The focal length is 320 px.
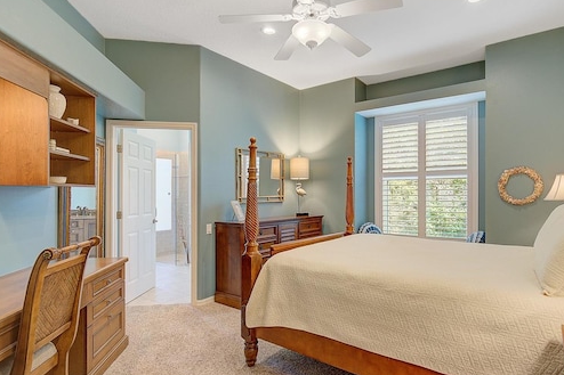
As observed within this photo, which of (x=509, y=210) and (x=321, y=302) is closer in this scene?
(x=321, y=302)

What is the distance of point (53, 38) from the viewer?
7.53 ft

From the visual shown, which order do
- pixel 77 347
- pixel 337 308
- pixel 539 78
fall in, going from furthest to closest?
pixel 539 78, pixel 77 347, pixel 337 308

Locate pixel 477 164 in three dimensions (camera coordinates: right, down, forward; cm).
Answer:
(253, -29, 389)

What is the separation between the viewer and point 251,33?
11.4 feet

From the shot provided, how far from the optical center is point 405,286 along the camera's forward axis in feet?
5.28

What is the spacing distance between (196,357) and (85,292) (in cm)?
96

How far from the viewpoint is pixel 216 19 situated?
3256 mm

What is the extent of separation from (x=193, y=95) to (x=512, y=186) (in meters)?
3.73

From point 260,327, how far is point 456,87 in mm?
3537

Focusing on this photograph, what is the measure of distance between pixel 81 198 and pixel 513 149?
15.8 feet

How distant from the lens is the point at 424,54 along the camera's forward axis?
3825 mm

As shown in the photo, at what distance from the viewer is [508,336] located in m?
1.26

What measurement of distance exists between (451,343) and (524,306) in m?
0.37

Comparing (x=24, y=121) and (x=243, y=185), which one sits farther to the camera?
(x=243, y=185)

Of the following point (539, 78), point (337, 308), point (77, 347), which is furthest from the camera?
point (539, 78)

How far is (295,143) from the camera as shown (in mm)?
5219

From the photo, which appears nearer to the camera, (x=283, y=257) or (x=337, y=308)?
(x=337, y=308)

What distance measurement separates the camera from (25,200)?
8.23ft

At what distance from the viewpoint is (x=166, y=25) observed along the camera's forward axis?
3407 mm

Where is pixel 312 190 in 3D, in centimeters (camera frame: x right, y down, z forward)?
(51, 6, 514)

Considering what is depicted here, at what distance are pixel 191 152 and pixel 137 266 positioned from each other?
5.19 ft

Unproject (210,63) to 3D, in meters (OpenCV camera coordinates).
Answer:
(-0.82, -1.47, 3.96)
